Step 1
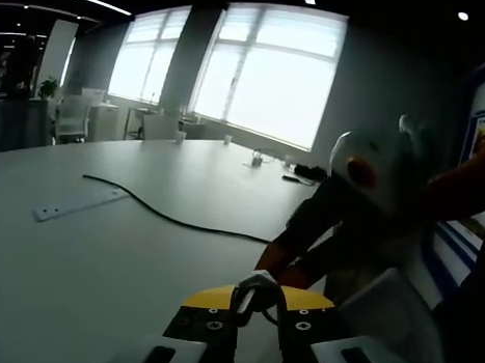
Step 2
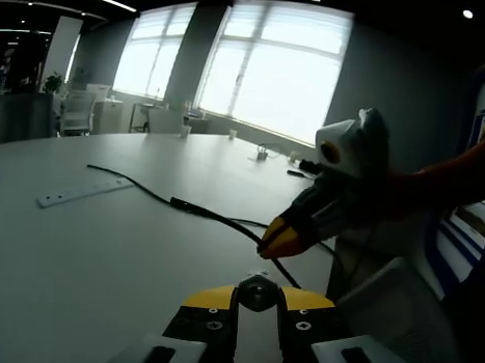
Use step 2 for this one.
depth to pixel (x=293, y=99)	2.58 meters.
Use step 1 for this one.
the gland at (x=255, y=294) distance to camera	0.11 meters.
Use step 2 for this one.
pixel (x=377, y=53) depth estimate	1.89 meters.
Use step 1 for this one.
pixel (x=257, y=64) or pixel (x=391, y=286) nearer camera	Pixel (x=391, y=286).
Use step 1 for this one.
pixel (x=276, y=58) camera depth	2.57 meters.
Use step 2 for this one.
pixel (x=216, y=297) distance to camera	0.09 meters.
